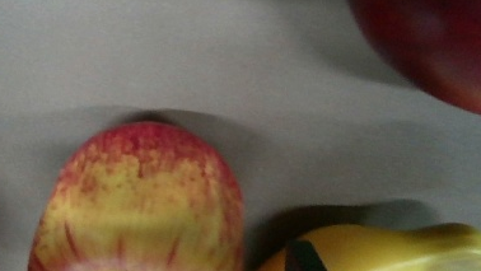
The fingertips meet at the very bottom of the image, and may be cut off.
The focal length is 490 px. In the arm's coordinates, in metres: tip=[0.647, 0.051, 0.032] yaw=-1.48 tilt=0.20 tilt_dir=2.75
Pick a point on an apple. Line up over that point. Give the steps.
Apple: pixel (136, 258)
Spot straight below the gripper: (139, 266)
Offset right in the image ~ 0.004 m
Offset up in the image ~ 0.024 m
Image right, in the arm's axes = (cos(yaw), sin(yaw)) = (cos(-1.48), sin(-1.48)) = (0.091, -0.996)
Image up, in the arm's axes = (-sin(yaw), cos(yaw)) = (0.996, 0.091)
Move = offset right * image right + offset up * image up = 0.004 * (0.091, -0.996) + 0.024 * (0.996, 0.091) = (0.024, -0.002) m
Target = tip + move = (0.647, 0.051) + (0.024, -0.002) = (0.671, 0.049) m
Distance to move = sqrt(0.024**2 + (-0.002)**2) = 0.024 m
Lined up before moving (within 0.02 m)? 0.024 >= 0.02, so no
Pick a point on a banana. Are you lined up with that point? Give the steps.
Banana: pixel (377, 265)
Spot straight below the gripper: (139, 266)
Offset right in the image ~ 0.080 m
Offset up in the image ~ -0.003 m
Image right, in the arm's axes = (cos(yaw), sin(yaw)) = (cos(-1.48), sin(-1.48)) = (0.091, -0.996)
Image up, in the arm's axes = (-sin(yaw), cos(yaw)) = (0.996, 0.091)
Move = offset right * image right + offset up * image up = 0.080 * (0.091, -0.996) + (-0.003) * (0.996, 0.091) = (0.004, -0.080) m
Target = tip + move = (0.647, 0.051) + (0.004, -0.080) = (0.651, -0.029) m
Distance to move = sqrt(0.004**2 + (-0.080)**2) = 0.080 m
Lined up (within 0.02 m)? 0.080 >= 0.02, so no
